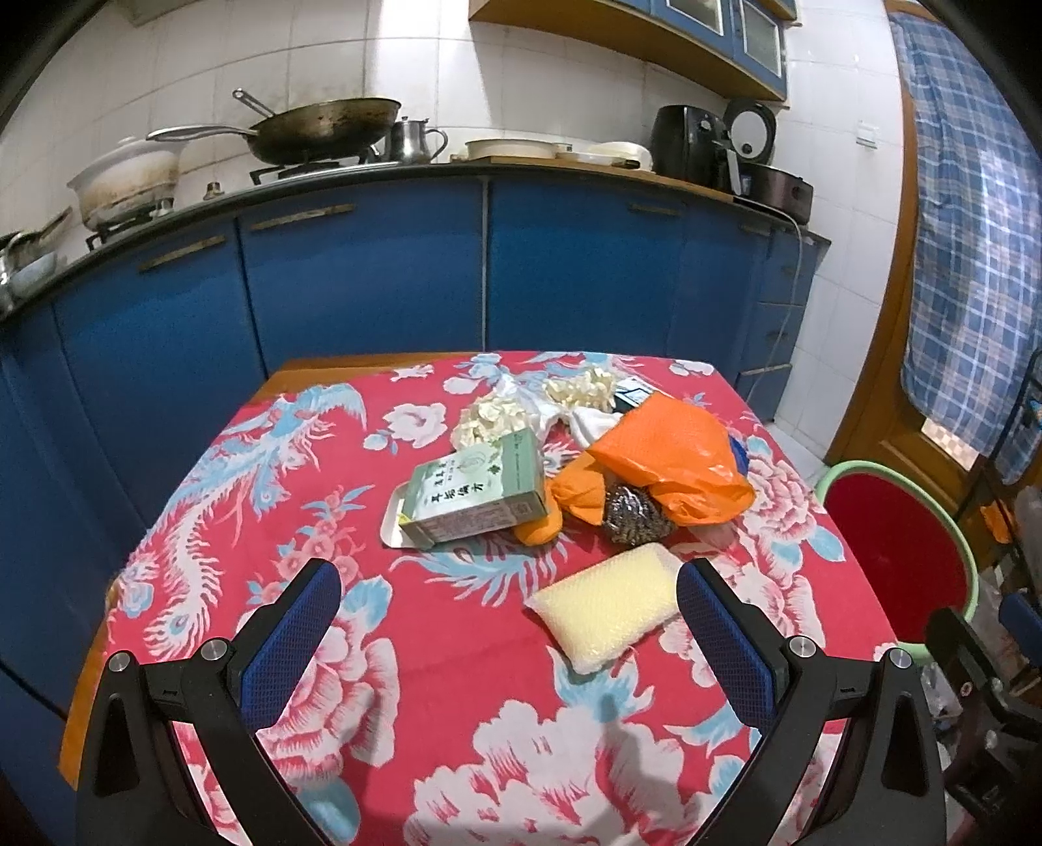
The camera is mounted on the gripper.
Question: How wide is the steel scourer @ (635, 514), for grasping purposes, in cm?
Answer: 3.5 cm.

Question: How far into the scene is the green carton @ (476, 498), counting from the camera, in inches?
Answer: 8.7 in.

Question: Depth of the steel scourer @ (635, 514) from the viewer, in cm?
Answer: 22.5 cm.

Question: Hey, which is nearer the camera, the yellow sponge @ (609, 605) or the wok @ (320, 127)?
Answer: The yellow sponge.

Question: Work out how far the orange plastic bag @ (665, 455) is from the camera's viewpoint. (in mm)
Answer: 232 mm.

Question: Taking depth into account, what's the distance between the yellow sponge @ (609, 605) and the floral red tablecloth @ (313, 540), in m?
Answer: 0.194 m.

